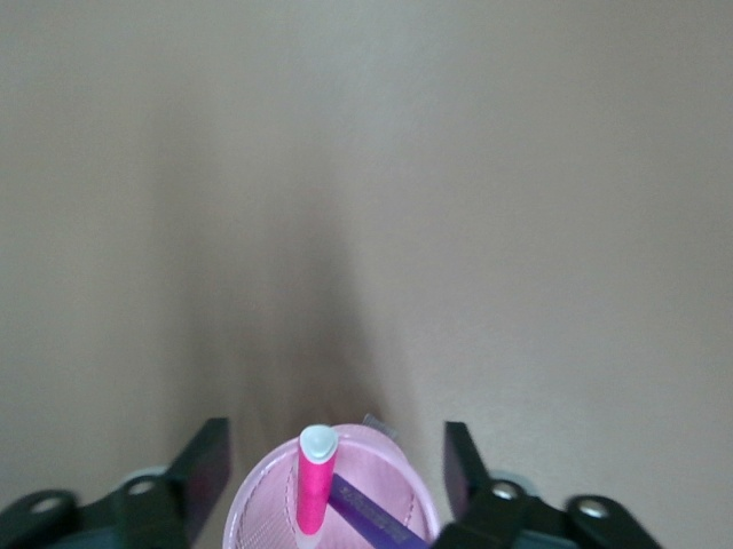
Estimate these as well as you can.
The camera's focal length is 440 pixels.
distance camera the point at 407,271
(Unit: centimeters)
30.5 centimetres.
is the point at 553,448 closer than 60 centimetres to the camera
Yep.
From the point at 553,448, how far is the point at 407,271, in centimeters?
14.6 centimetres.
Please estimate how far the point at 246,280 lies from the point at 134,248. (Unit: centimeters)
8.5 centimetres.
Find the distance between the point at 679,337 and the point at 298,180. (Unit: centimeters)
28.2 centimetres.
